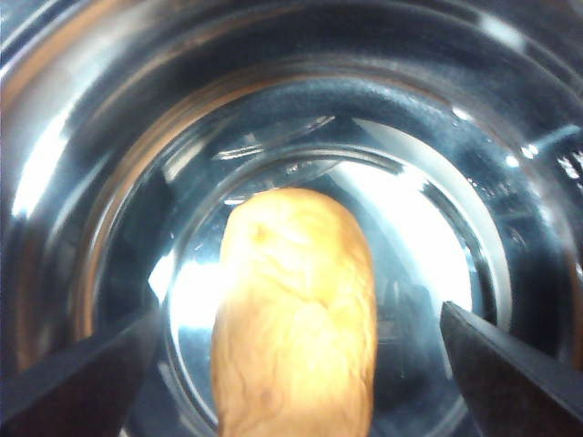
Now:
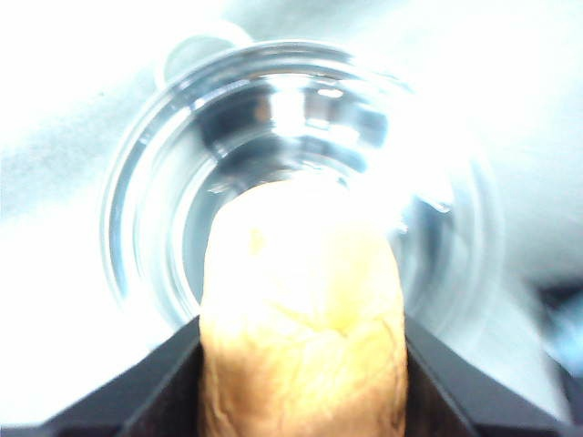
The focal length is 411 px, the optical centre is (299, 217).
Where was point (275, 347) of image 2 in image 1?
moved
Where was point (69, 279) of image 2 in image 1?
out of view
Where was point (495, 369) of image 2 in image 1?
out of view
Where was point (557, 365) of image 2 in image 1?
out of view
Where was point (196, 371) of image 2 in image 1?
on the gripper
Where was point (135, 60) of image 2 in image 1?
out of view
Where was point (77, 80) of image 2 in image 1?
out of view
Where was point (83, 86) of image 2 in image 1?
out of view
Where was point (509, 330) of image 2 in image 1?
out of view
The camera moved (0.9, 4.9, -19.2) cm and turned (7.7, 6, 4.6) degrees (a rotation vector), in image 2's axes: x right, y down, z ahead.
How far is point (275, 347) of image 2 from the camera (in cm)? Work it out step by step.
Match in image 1: it moved, so can't triangulate
Estimated depth ≈ 8.0 cm
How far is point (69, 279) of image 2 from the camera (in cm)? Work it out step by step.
Match in image 1: out of view, so can't triangulate
Estimated depth ≈ 37.6 cm
